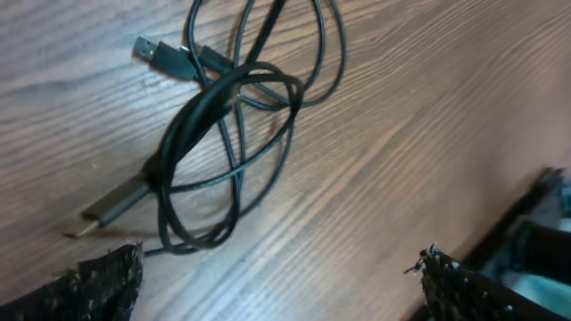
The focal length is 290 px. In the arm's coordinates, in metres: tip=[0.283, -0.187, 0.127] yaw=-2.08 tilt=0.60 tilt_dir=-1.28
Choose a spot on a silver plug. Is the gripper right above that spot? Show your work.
Silver plug: pixel (156, 53)
Going straight down, the gripper lands at: (206, 197)
Offset right in the picture: about -0.035 m
Offset up in the picture: about 0.101 m
Picture right, in the arm's axes = (cos(yaw), sin(yaw)) = (cos(-2.08), sin(-2.08)) = (-0.487, -0.873)
Picture up, in the arm's axes = (-sin(yaw), cos(yaw)) = (0.873, -0.487)
Move = offset right * picture right + offset up * picture up = -0.035 * (-0.487, -0.873) + 0.101 * (0.873, -0.487) = (0.105, -0.019) m
New position = tip + move = (0.283, -0.187) + (0.105, -0.019) = (0.388, -0.206) m
Length of the move = sqrt(0.105^2 + (-0.019)^2) = 0.107 m
Lined up (within 0.02 m)? 0.107 >= 0.02, so no
